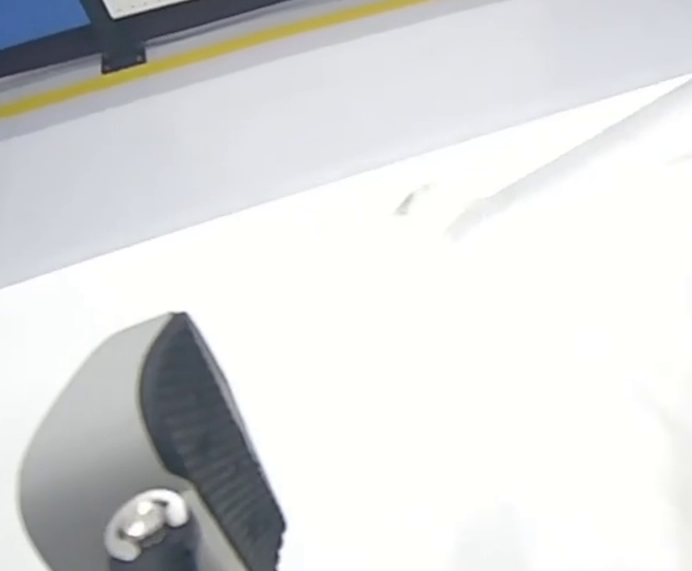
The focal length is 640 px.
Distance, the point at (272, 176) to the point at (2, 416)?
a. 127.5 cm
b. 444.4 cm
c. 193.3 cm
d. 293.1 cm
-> a.
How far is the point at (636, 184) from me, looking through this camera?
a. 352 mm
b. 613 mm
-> a.
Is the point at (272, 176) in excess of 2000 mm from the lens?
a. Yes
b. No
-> b.
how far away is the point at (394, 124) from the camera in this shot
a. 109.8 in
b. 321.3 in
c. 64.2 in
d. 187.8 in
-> c.
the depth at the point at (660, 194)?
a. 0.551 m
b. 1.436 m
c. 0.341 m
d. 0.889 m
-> c.
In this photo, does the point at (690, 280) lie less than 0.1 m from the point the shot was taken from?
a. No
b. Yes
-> a.
